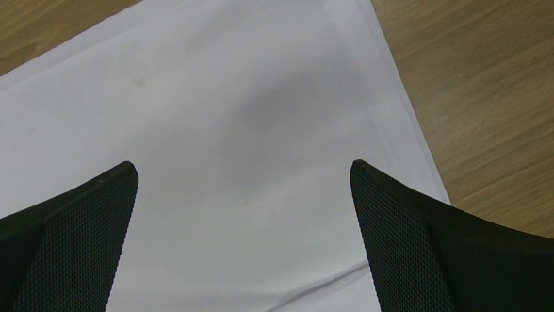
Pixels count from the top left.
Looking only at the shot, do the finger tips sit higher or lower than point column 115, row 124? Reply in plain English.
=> The finger tips are lower in the shot.
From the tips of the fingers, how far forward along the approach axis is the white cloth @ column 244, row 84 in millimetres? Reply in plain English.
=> Roughly 83 millimeters.
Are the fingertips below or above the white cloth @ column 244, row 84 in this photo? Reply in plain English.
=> The fingertips appear below the white cloth @ column 244, row 84 in the photo.
